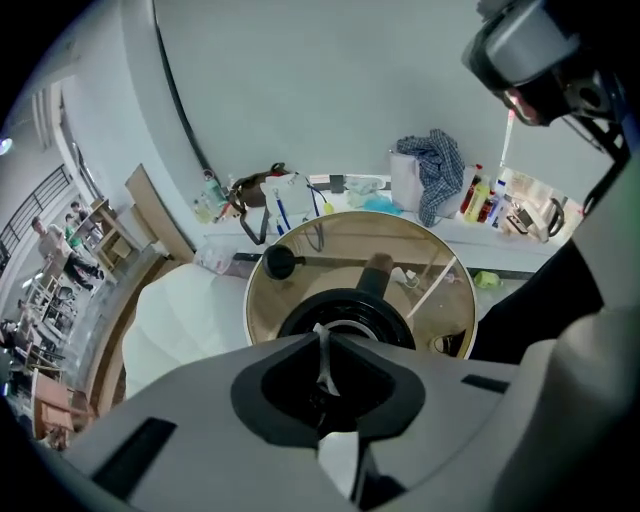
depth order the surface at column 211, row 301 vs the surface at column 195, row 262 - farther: the surface at column 195, row 262
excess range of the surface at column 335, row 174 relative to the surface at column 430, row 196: 24.8 centimetres
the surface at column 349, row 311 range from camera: 11.9 centimetres
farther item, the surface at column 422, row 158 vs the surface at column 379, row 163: the surface at column 379, row 163
